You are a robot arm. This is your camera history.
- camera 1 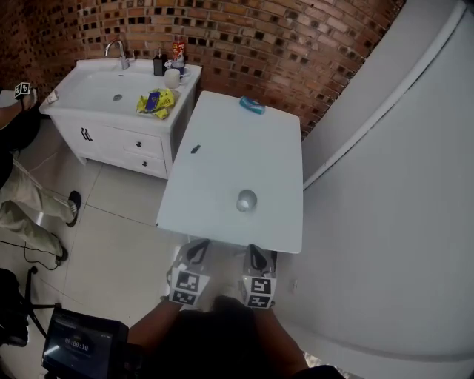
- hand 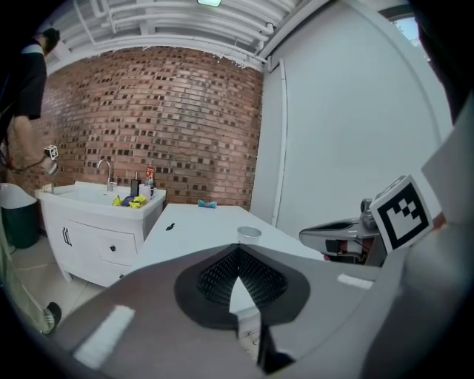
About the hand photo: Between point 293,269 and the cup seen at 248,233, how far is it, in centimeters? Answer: I'd say 28.4 cm.
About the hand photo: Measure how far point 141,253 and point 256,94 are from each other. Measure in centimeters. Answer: That's roughly 160.6 cm.
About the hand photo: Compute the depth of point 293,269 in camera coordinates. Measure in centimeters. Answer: Approximately 6.1 cm.
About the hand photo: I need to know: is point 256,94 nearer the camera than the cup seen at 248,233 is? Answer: No.
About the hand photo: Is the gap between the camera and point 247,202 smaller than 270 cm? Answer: Yes.
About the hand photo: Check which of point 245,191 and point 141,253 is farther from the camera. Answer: point 245,191
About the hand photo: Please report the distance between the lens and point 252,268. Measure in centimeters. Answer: The depth is 8.3 cm.
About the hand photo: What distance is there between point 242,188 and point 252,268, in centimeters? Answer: Straight line: 105.3 cm.
